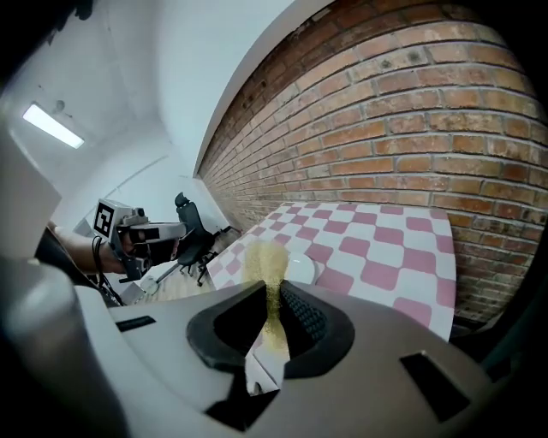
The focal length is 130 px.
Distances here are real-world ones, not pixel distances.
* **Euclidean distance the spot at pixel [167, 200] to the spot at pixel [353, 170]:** 299 centimetres
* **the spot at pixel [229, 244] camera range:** 239 centimetres
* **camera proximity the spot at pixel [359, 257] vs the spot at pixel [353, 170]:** the spot at pixel [359, 257]
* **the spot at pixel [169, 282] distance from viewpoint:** 202 centimetres
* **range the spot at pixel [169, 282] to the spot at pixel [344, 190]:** 318 centimetres
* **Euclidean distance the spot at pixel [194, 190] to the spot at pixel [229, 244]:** 137 centimetres
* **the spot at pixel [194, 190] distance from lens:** 248 centimetres
